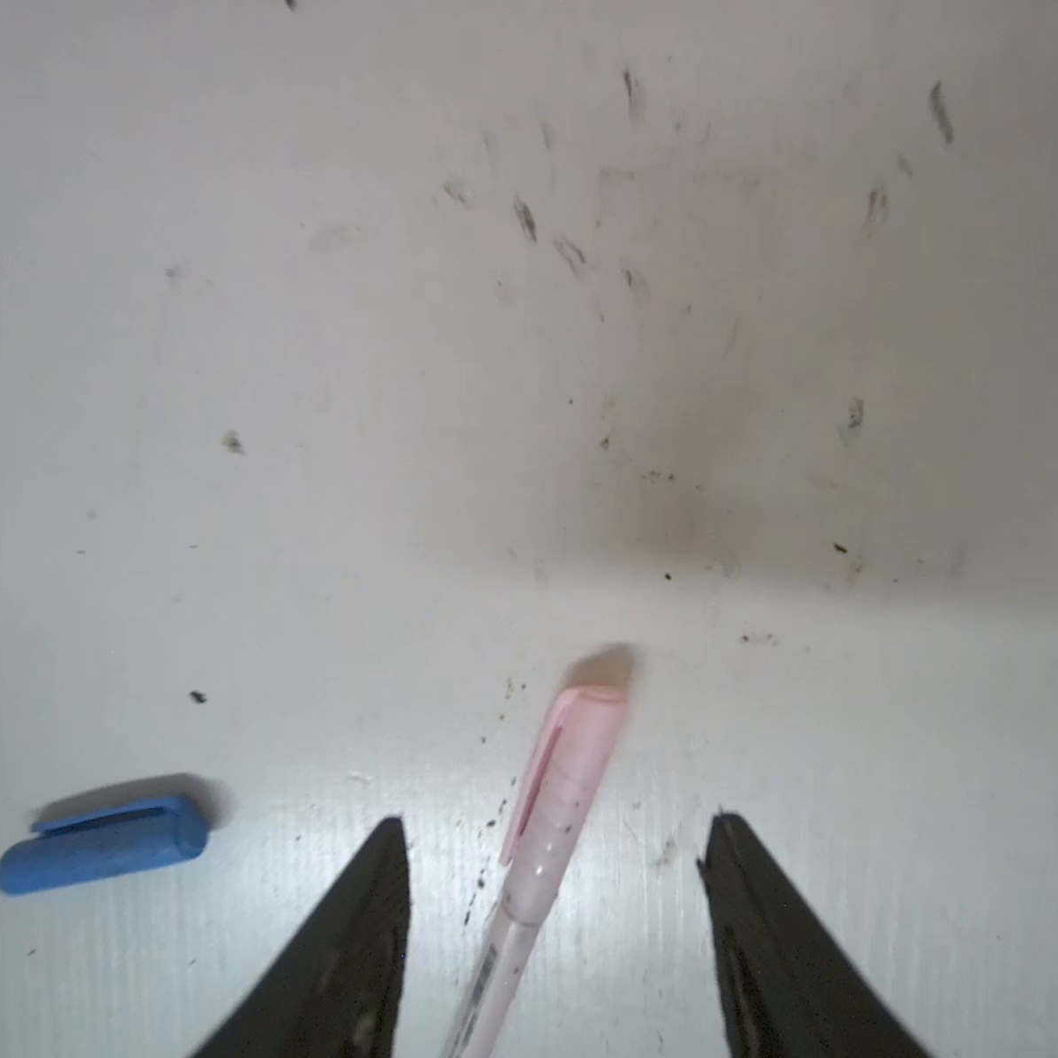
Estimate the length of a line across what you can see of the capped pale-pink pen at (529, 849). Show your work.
Real size ≈ 1.8 cm
Endpoints: (504, 840), (568, 864)
Size in pixels = √((568 - 504)² + (864 - 840)²) = 68 px
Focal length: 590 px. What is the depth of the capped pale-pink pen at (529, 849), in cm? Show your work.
Depth = focal length × real size / size in pixels = 590 × 1.8 / 68 = 15.6 cm
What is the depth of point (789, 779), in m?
0.149
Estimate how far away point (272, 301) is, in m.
0.156
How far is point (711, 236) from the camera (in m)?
0.143
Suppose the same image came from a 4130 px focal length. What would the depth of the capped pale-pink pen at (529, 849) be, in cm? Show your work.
Depth = focal length × real size / size in pixels = 4130 × 1.8 / 68 = 109.3 cm
